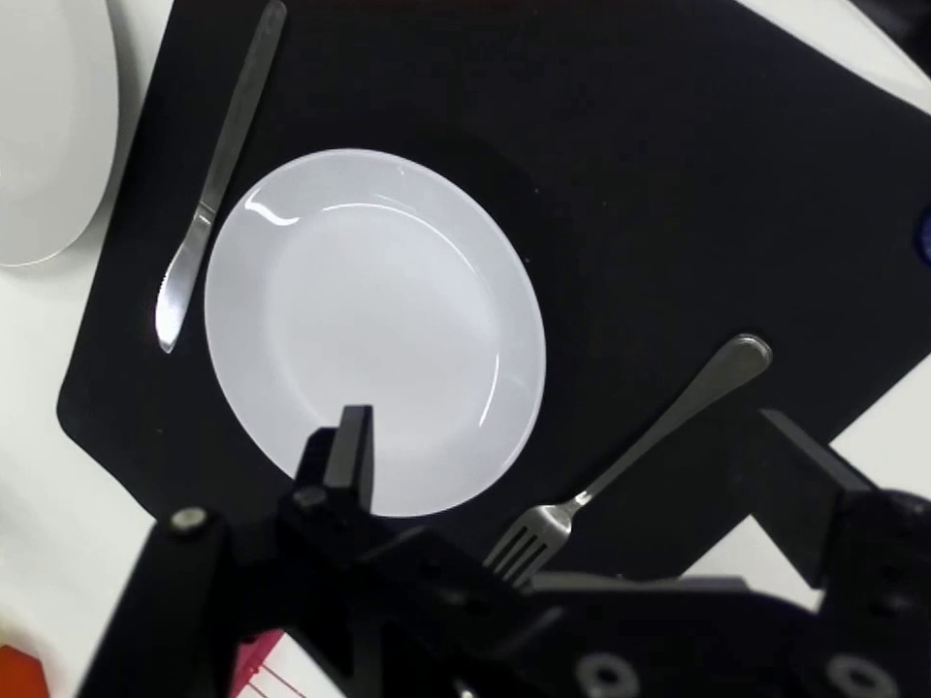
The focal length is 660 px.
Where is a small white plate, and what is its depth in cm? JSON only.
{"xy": [373, 308], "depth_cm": 33.8}
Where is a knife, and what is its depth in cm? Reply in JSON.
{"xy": [187, 260], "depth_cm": 38.5}
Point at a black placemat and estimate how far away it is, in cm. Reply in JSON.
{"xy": [705, 180], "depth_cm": 26.5}
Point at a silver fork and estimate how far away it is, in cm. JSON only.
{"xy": [536, 534], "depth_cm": 34.1}
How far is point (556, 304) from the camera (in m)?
0.306
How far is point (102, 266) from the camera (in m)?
0.417
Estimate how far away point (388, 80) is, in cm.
30.5
